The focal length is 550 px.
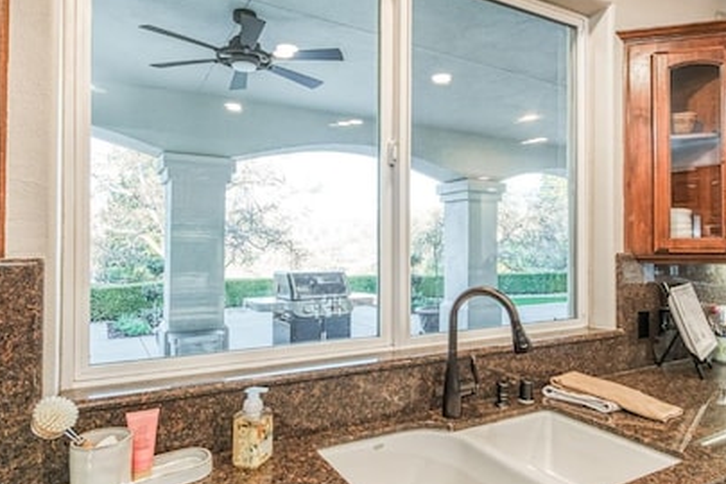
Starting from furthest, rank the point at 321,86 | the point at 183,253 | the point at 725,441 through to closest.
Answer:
the point at 321,86 → the point at 183,253 → the point at 725,441

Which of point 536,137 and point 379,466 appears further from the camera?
point 536,137

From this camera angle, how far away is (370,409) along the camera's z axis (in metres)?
1.46

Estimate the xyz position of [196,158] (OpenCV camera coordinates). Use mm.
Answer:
(-472, -242, 1644)

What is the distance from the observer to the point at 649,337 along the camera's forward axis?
199cm

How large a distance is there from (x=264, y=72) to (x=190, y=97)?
10.8 inches

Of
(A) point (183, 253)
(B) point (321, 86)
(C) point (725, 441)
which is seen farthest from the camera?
(B) point (321, 86)

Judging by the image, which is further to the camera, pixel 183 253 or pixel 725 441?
pixel 183 253

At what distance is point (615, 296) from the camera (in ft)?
6.34

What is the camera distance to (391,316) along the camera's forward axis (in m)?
1.67

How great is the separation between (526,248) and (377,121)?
79 cm

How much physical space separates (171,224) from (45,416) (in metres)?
0.63

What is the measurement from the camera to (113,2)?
58.3 inches

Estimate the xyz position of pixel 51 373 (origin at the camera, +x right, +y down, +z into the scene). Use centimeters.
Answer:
(-63, 27, 121)

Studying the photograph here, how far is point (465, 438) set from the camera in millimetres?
1401

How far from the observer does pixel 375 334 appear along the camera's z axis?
1.66 metres

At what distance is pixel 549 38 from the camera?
205cm

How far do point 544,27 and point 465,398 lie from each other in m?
1.41

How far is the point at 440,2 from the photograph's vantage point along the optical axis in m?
1.81

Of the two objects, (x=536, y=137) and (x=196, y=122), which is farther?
(x=536, y=137)

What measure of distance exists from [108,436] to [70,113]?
72 centimetres

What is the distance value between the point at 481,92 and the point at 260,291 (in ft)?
3.74

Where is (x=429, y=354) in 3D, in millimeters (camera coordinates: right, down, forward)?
(202, 330, 1606)
